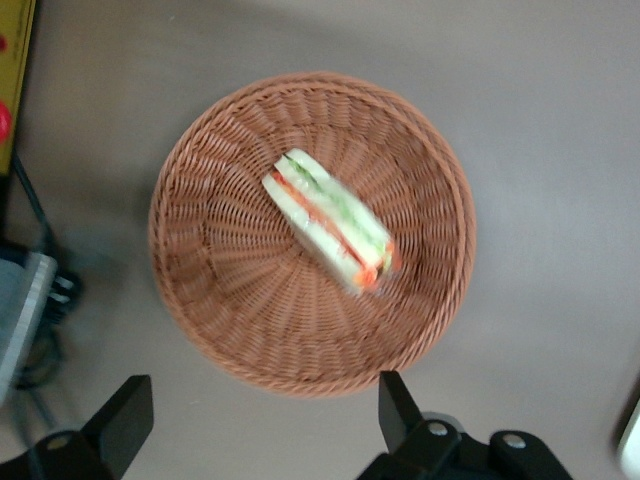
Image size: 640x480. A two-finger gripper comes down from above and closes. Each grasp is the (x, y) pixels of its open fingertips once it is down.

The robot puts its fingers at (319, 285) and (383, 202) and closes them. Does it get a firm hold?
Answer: Yes

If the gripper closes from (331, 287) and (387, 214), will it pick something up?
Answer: Yes

